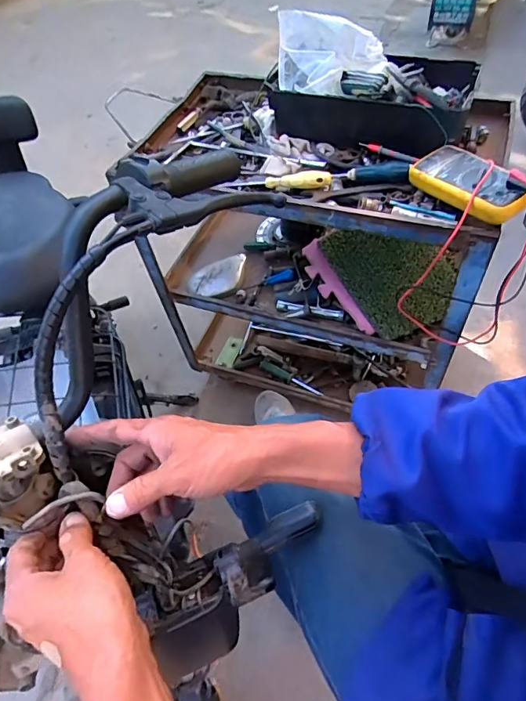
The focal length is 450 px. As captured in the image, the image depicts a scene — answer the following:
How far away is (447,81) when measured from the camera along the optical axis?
2.595 ft

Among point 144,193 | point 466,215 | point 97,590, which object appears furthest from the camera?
point 466,215

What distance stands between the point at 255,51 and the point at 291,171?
2.079 m

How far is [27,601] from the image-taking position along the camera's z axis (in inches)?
13.32

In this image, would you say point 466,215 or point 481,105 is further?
point 481,105

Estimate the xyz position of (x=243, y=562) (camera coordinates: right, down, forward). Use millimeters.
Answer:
(-19, 206, 455)

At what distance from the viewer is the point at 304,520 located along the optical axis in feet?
1.537

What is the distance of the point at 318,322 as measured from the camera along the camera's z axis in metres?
0.913

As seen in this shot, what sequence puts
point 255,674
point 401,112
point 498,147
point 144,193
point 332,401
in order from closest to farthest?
1. point 144,193
2. point 401,112
3. point 498,147
4. point 255,674
5. point 332,401

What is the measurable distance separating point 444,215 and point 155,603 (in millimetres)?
614

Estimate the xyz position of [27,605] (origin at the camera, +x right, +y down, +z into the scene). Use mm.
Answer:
(-165, 179, 337)

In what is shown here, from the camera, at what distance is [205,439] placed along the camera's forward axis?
1.231 feet

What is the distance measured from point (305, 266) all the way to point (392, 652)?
749 millimetres

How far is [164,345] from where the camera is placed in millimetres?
1401

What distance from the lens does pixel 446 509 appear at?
0.358 meters

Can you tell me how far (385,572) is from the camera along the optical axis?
44.0 centimetres

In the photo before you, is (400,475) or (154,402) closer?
(400,475)

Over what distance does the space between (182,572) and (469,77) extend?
35.15 inches

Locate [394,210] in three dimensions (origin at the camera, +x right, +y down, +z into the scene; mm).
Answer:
(201, -214, 670)

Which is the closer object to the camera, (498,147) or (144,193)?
(144,193)

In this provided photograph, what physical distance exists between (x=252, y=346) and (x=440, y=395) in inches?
34.26

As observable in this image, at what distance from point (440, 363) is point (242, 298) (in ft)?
1.410

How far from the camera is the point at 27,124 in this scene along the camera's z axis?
3.198ft
